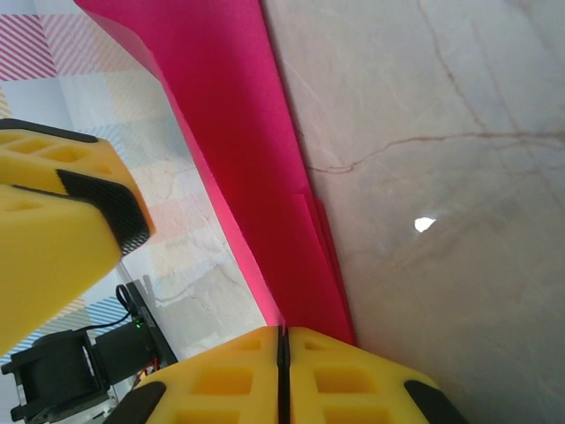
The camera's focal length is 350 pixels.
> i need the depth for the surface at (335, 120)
7.1 centimeters
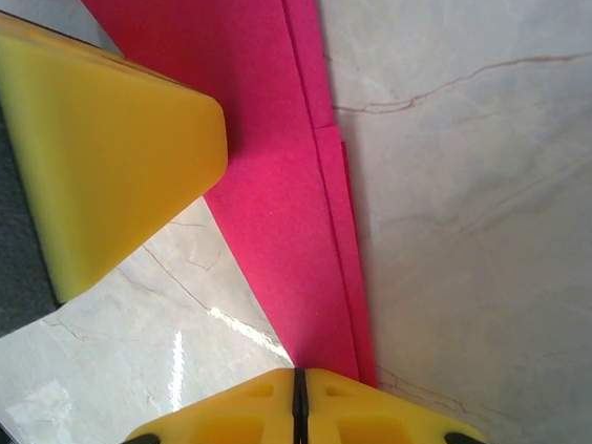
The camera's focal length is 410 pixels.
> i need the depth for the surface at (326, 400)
7.3 centimeters
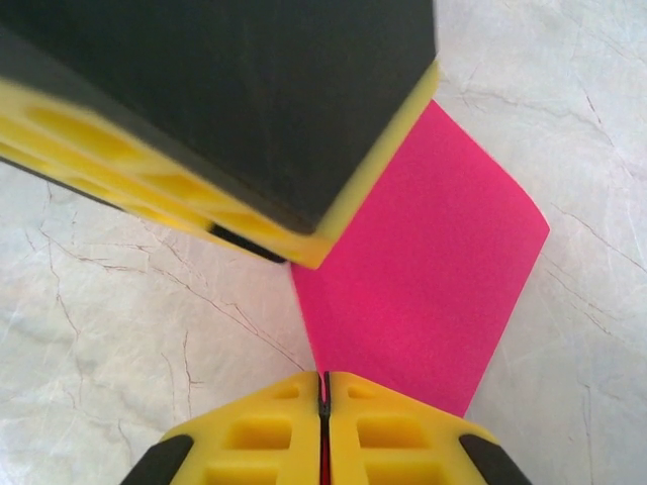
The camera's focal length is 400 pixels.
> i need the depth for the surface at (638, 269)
15.9 centimeters
